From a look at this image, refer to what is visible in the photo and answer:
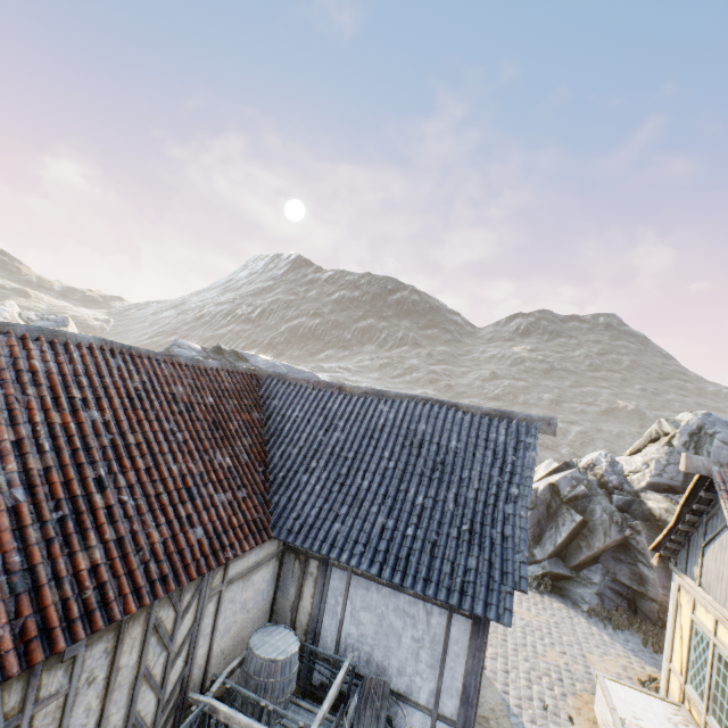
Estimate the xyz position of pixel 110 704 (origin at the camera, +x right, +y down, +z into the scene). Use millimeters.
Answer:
(-3037, 4087, 4367)

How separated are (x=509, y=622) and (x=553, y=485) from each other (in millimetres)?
11594

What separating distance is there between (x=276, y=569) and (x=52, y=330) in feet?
19.6

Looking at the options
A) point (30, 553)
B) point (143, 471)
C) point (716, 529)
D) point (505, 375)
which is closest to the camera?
point (30, 553)

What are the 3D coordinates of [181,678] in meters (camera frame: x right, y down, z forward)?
(-2.69, 4.64, 5.37)

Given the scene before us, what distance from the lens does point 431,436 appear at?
26.1 feet

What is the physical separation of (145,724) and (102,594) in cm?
235

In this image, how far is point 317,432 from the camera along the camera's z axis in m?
8.59

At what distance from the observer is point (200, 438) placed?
6.99m

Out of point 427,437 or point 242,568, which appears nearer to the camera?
point 242,568

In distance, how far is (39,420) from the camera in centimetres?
474

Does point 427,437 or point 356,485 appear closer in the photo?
point 356,485

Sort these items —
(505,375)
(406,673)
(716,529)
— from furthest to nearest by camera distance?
(505,375) > (716,529) > (406,673)

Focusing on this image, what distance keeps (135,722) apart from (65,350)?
5.29 m

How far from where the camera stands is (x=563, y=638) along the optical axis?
34.4ft

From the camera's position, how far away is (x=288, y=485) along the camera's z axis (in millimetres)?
7684

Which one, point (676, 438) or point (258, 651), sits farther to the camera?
point (676, 438)

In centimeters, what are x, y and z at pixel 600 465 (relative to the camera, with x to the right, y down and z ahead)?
(998, 431, 1540)

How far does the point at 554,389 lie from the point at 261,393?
73796mm

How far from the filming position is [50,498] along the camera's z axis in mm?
4336

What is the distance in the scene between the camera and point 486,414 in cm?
813

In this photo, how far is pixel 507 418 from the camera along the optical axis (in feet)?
26.1

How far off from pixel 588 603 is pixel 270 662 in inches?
459
